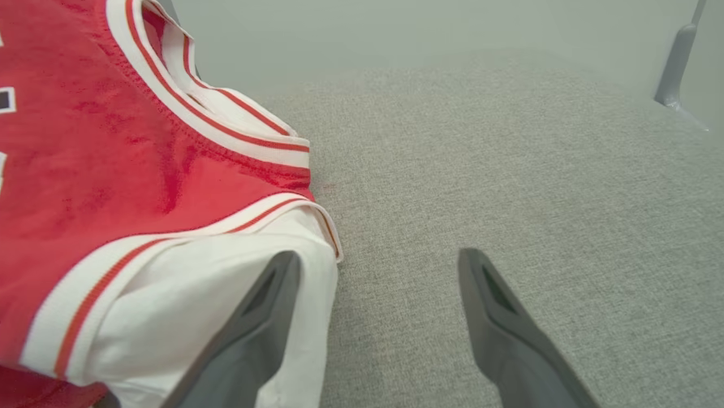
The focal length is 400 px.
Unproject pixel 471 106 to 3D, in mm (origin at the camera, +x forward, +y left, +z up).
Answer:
(331, -89, 79)

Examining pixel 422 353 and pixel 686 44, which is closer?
pixel 422 353

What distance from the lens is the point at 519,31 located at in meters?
0.753

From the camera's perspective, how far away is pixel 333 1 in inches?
26.00

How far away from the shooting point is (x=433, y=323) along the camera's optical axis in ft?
0.592

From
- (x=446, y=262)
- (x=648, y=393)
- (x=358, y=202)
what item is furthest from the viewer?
(x=358, y=202)

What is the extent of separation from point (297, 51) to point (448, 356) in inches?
25.00

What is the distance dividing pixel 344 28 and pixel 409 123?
1.443 feet

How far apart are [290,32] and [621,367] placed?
66.4 centimetres

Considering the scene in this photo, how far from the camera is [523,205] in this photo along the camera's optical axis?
9.19 inches

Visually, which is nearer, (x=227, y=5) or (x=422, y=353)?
(x=422, y=353)

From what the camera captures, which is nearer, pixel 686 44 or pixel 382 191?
pixel 382 191

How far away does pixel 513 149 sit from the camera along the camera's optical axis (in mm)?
280

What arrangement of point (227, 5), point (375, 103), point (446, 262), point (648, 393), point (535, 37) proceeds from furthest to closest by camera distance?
point (535, 37), point (227, 5), point (375, 103), point (446, 262), point (648, 393)

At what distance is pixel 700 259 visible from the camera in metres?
0.196

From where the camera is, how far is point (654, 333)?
168 mm

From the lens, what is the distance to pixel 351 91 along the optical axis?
37.5 cm

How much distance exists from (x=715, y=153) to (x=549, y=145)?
107 mm

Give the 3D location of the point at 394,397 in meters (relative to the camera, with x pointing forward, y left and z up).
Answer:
(0.158, -0.013, -0.079)

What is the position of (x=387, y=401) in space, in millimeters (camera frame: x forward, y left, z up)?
(158, -10, -80)

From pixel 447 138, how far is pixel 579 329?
0.165 meters

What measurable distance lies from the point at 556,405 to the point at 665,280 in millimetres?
168

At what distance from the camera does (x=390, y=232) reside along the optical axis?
0.739ft
